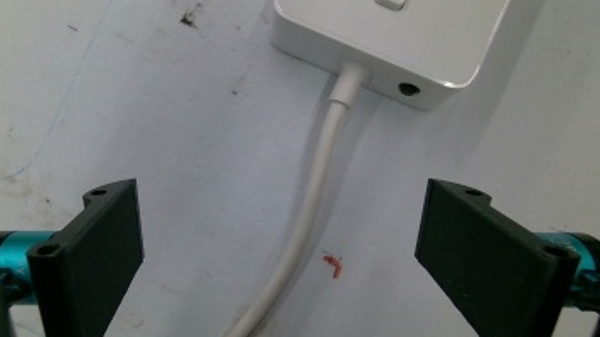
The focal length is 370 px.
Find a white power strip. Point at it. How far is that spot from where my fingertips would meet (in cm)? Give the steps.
Where the fingertips would meet: at (279, 219), depth ~ 11.4 cm
White power strip: at (417, 36), depth ~ 14.2 cm
Ahead = object depth - fingertip depth = 14.2 - 11.4 = 2.8 cm
Right of the fingertips ~ 5.7 cm
Down from the fingertips ~ -7.0 cm
Distance = sqrt(ahead**2 + right**2 + down**2) = sqrt(2.8**2 + 5.7**2 + (-7.0)**2) = 9.5 cm
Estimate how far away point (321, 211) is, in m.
0.170
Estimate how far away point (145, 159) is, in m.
0.176
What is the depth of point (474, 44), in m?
0.141
